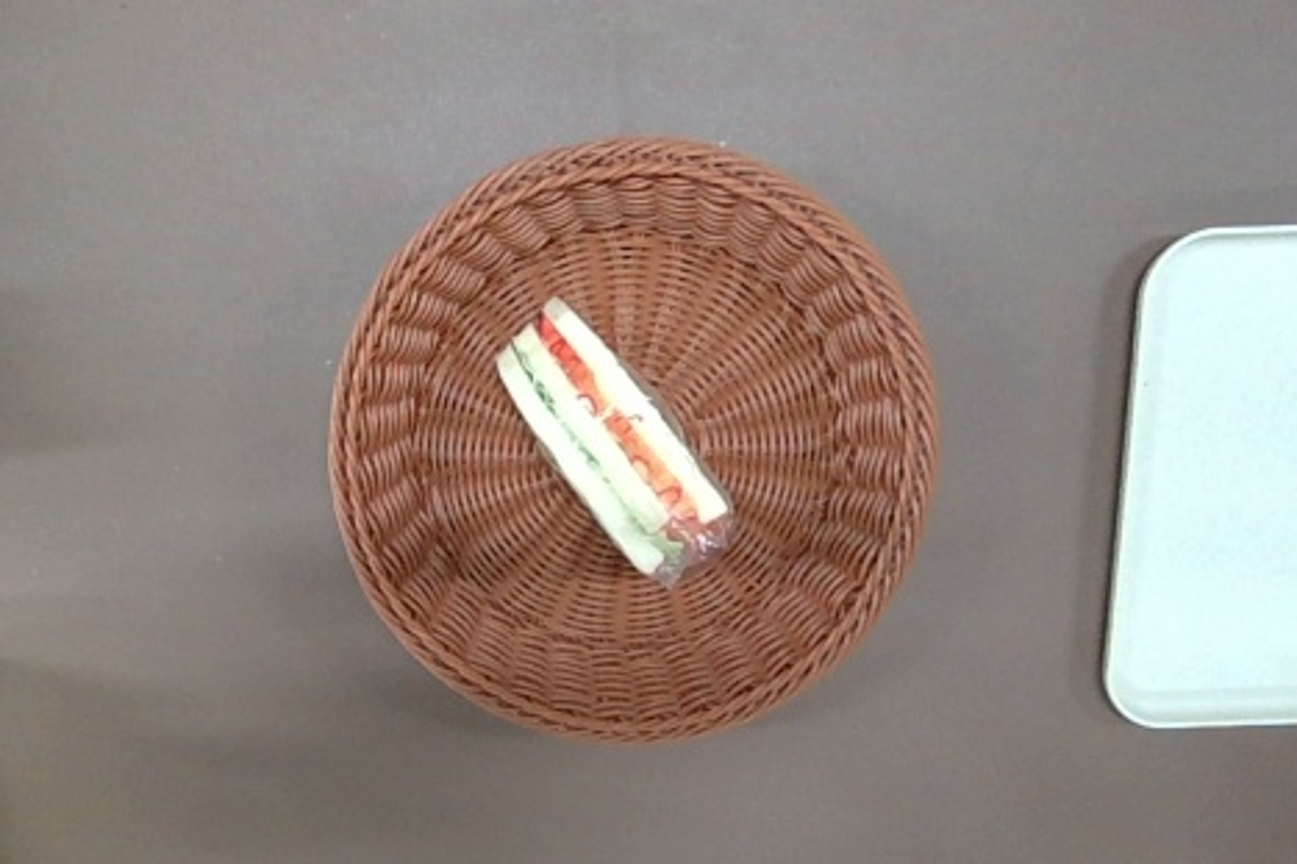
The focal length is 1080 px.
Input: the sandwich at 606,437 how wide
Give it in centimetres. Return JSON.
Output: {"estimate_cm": 5.3}
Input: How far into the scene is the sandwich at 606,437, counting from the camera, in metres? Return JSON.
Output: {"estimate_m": 0.484}
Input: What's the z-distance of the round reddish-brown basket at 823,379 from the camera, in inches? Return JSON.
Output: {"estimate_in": 21.7}
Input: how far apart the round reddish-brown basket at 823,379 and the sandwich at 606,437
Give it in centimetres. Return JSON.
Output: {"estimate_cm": 13.8}
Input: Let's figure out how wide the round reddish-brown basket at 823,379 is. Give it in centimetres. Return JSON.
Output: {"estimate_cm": 29.1}
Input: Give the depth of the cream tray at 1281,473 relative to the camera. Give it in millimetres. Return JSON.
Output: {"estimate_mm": 567}
